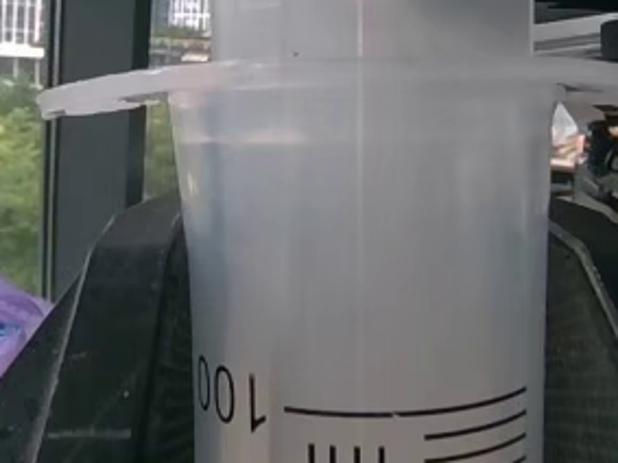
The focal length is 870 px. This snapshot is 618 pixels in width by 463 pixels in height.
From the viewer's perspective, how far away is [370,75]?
0.070m

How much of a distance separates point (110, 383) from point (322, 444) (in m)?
0.020

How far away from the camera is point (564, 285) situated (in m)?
0.081

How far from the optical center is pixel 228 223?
0.076m

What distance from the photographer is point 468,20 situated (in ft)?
0.248

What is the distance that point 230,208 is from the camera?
0.076 metres

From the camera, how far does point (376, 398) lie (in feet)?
0.243

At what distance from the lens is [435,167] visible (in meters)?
0.072

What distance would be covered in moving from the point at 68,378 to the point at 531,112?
4.5 cm

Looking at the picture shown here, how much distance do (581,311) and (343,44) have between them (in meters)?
0.031

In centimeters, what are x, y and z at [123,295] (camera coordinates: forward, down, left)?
(7.5, 0.6, 1.6)

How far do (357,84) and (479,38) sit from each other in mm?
14

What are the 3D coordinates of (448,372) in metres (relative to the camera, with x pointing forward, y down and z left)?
(0.075, 0.012, -0.012)

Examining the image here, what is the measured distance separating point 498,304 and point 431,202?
11 millimetres

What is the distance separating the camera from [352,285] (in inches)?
2.87

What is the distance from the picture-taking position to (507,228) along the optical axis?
0.251 feet

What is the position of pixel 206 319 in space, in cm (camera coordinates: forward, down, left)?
(7.9, 0.8, 0.9)

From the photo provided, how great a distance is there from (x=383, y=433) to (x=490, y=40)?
3.6cm
